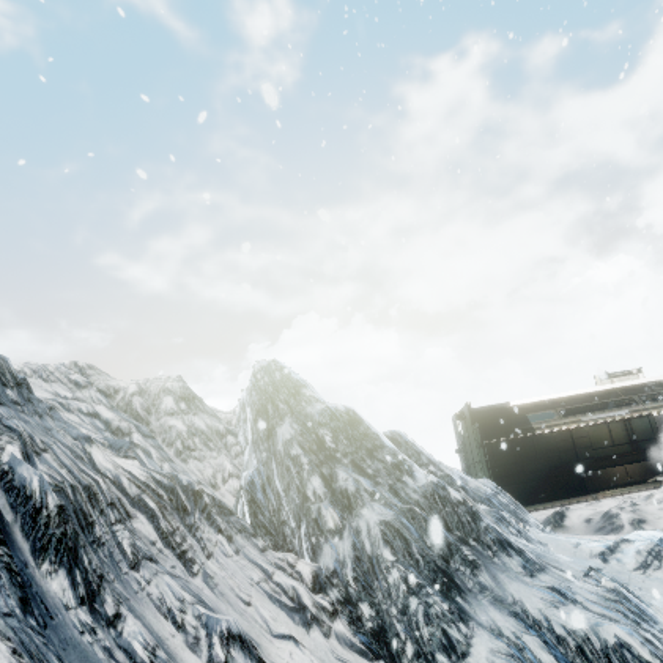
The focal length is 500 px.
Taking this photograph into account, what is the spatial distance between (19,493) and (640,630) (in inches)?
218

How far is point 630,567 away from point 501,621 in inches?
111

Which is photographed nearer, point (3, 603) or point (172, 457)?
point (3, 603)

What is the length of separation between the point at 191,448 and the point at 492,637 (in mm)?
6314

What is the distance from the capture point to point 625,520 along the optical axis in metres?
13.3

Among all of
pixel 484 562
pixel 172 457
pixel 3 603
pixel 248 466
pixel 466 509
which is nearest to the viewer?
pixel 3 603

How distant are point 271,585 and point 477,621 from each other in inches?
89.3

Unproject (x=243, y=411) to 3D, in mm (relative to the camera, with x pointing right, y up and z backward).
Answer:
(-1632, -1608, -10232)

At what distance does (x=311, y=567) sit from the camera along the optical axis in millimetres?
6432

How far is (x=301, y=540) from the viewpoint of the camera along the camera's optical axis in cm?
723

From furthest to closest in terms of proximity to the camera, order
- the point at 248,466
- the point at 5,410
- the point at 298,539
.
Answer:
1. the point at 248,466
2. the point at 298,539
3. the point at 5,410

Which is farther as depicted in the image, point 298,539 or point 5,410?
point 298,539

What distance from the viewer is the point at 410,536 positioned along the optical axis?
6302 millimetres

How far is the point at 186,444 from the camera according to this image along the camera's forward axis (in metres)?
9.76

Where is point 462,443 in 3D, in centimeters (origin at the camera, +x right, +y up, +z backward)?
(732, -625, -2702)

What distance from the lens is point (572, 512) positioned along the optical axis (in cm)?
1520

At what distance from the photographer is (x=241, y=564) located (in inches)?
225

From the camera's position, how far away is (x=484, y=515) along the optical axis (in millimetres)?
6582

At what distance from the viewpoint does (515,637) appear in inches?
199

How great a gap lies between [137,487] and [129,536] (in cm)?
110

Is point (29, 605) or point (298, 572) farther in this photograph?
point (298, 572)

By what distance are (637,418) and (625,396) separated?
2.61 m

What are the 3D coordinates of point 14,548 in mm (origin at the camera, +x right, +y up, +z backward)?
(-1960, -1386, -3532)
